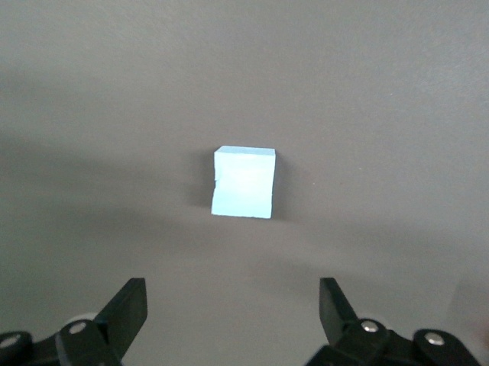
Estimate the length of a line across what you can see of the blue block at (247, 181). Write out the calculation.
Real size: about 5.3 cm
Edges: (215, 180), (272, 183)
Apparent size = sqrt((272 - 215)^2 + (183 - 180)^2) = 57 px
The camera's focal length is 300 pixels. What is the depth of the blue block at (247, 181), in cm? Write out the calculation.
Depth = focal length * real size / apparent size = 300 * 5.3 / 57 = 27.9 cm
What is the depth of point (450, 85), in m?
0.303
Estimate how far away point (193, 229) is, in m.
0.351
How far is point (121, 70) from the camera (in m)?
0.311
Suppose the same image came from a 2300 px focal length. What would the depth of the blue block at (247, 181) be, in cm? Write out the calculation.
Depth = focal length * real size / apparent size = 2300 * 5.3 / 57 = 213.9 cm
